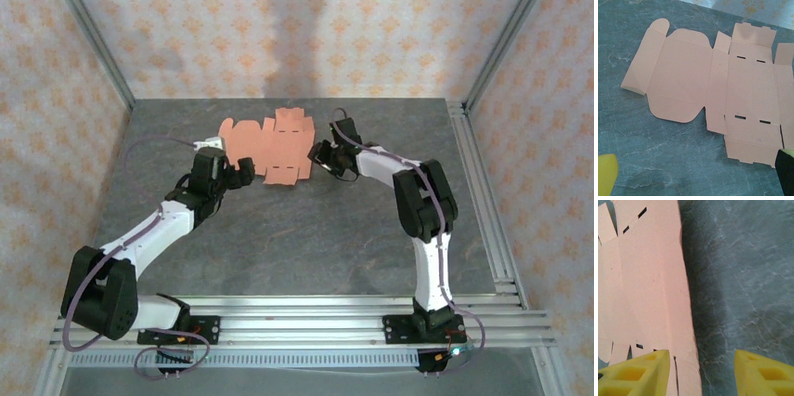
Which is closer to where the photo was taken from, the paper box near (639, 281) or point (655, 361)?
Point (655, 361).

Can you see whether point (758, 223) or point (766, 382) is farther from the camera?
Point (758, 223).

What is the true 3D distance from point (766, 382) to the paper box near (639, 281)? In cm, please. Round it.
17 centimetres.

